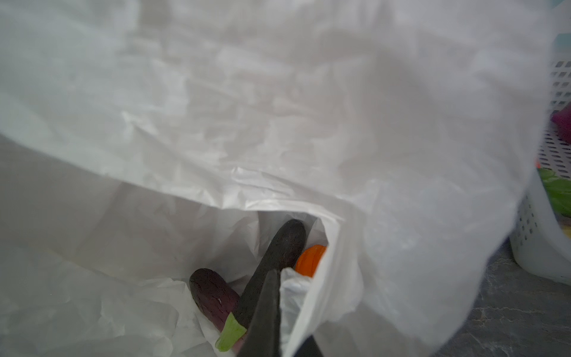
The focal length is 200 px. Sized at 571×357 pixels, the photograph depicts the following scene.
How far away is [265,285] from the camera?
8.1cm

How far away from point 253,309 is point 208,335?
0.268 feet

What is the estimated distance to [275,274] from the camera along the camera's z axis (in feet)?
0.291

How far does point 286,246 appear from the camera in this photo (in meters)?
0.257

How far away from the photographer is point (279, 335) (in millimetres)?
63

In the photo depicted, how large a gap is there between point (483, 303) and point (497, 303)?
0.046ft

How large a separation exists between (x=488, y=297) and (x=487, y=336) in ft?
0.130

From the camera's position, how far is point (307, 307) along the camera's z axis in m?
0.074

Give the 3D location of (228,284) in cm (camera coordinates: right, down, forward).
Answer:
(-7.0, 14.4, 27.0)

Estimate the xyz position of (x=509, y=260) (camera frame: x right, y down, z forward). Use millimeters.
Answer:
(288, 106, 251)

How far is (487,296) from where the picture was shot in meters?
0.237

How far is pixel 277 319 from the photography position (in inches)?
2.65

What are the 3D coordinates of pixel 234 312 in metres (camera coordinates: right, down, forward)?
(-0.050, 0.143, 0.215)

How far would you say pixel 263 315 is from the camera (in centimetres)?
6.6

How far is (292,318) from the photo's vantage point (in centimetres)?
6.5
